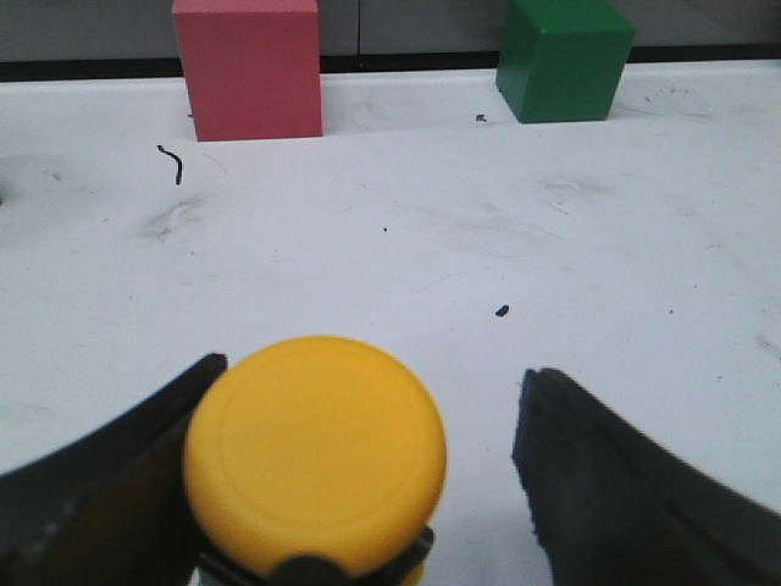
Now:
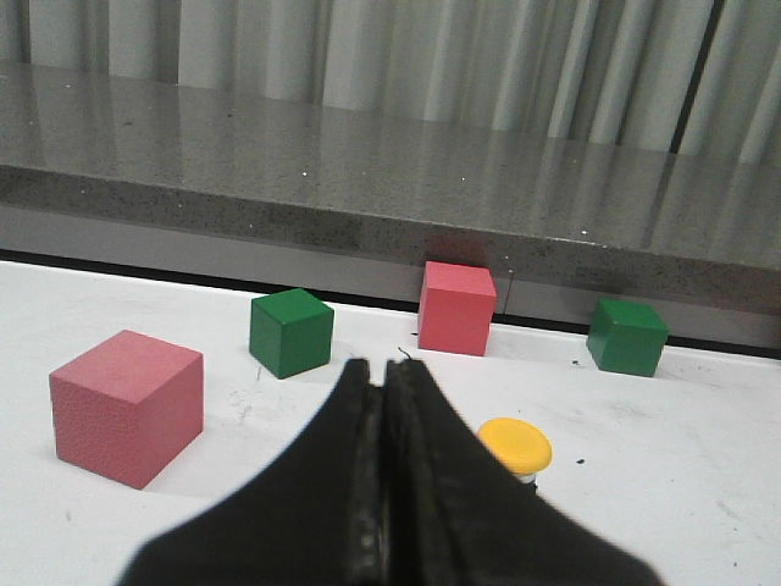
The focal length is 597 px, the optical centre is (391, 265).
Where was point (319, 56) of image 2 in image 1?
out of view
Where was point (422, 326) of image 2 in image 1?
[194, 98]
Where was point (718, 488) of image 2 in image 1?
[749, 308]
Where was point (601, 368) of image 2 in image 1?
[523, 119]
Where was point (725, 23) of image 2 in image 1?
out of view
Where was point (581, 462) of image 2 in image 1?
[504, 311]
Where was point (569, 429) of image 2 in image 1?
[477, 245]
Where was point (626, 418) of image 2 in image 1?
[574, 202]
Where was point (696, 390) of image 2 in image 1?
[675, 128]
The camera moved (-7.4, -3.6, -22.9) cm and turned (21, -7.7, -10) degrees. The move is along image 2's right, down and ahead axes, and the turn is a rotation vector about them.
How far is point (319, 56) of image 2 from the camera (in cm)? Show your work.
Same point in image 1: out of view, so can't triangulate
Depth: about 112.9 cm
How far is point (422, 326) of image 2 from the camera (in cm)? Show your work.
Same point in image 1: (194, 98)
Lens distortion: small
With the camera's turn undone = (194, 98) rotated by (-21, 7.7, 10) degrees = (297, 300)
Shift in x = 297 - 422 = -125 px
Pixels from centre = 297 - 391 = -94 px
Depth = (focal length * move right - pixels from centre * move ahead) / shift = (597 * (-7.4) - (-94) * (-22.9)) / (-125) = (-4417.8 - 2152.6) / (-125) = -6570.4 / (-125) = 52.6 cm
